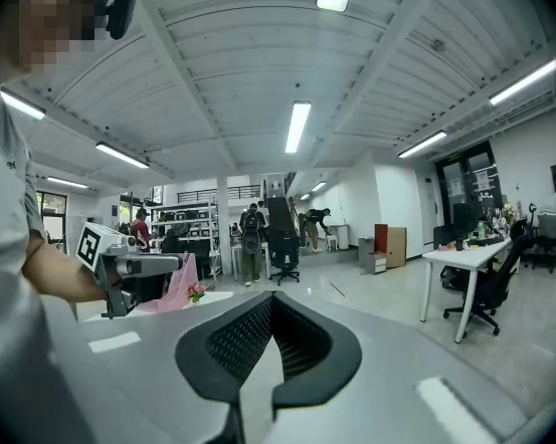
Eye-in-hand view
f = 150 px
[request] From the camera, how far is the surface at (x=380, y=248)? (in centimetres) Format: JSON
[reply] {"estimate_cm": 304}
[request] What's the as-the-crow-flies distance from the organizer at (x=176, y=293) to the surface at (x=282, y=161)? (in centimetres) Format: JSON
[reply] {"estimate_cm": 377}
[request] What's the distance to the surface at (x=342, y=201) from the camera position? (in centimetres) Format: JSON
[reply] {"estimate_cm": 468}
